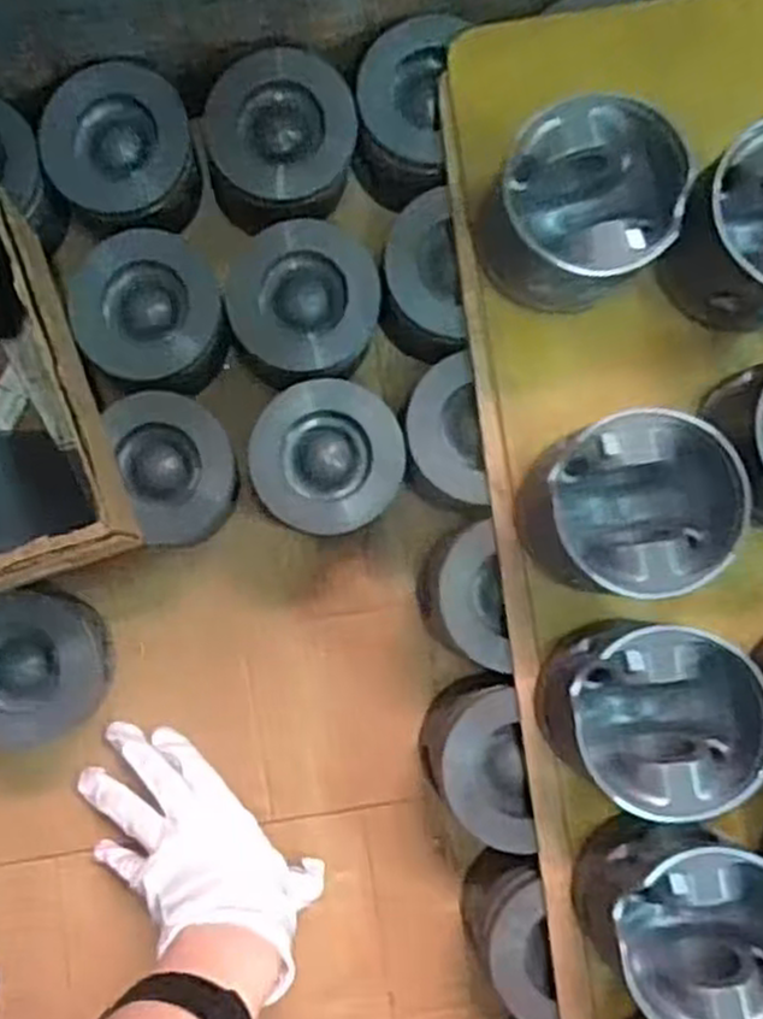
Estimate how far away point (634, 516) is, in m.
0.43
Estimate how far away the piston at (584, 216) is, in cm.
47.9
